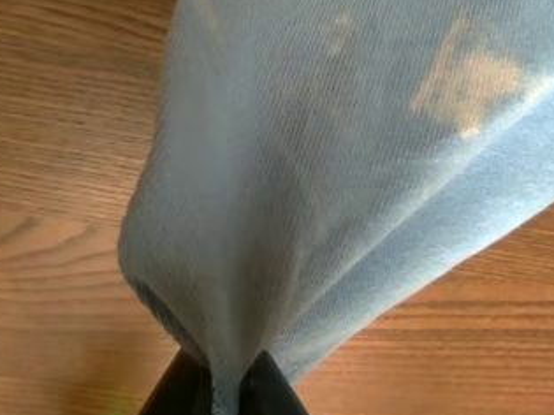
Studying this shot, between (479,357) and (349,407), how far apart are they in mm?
85

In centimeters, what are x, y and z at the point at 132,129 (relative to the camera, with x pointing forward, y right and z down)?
(25.7, -6.7, -3.6)

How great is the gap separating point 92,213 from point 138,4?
108 millimetres

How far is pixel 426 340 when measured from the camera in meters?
0.346

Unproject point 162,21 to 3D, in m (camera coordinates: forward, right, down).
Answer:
(0.231, -0.048, -0.078)

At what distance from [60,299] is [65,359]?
47 millimetres

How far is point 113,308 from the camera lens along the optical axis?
0.315m

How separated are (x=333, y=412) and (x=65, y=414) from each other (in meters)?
0.170

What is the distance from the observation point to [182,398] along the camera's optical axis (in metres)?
0.073

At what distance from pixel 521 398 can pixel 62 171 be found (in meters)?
0.312

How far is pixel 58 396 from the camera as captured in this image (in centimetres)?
35.1

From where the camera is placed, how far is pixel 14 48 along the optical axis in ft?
0.757

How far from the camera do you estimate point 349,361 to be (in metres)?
0.351

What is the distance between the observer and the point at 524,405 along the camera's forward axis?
0.385 m

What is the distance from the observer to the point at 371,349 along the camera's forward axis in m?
0.347

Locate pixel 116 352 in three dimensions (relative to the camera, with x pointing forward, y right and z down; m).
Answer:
(0.334, -0.094, 0.085)

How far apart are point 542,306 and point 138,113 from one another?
248 millimetres

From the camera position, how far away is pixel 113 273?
30.1 centimetres
